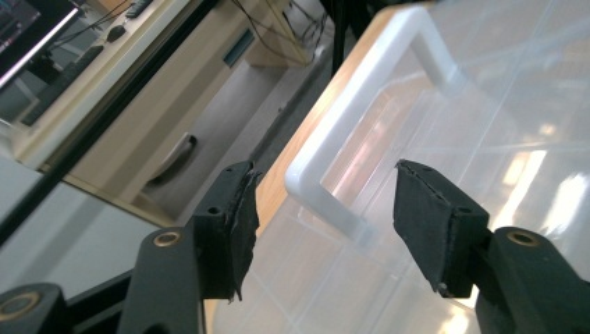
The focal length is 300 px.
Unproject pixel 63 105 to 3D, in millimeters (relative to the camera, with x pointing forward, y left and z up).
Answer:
(1082, 837, 220)

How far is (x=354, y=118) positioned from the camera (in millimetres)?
142

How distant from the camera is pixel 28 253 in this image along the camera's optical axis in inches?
41.85

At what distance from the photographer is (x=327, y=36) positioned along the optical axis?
1744 millimetres

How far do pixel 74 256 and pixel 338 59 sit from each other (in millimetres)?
1389

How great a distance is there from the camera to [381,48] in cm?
15.0

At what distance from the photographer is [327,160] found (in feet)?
0.451

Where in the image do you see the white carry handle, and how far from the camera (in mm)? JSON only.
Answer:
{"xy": [362, 105], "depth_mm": 144}

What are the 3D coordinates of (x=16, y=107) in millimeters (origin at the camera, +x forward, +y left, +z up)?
(1527, 1421, 296)

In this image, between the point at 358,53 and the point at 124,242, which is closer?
the point at 358,53

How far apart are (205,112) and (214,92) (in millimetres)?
643

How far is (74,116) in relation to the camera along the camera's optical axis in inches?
41.45

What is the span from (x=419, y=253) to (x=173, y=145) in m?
1.384

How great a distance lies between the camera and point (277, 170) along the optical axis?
1.706ft

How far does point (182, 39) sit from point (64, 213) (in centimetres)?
77.9

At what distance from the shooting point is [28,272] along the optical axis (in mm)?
1079

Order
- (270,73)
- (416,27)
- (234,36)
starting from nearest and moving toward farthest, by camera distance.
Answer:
(416,27), (234,36), (270,73)

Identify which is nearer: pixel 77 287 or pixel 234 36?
pixel 77 287
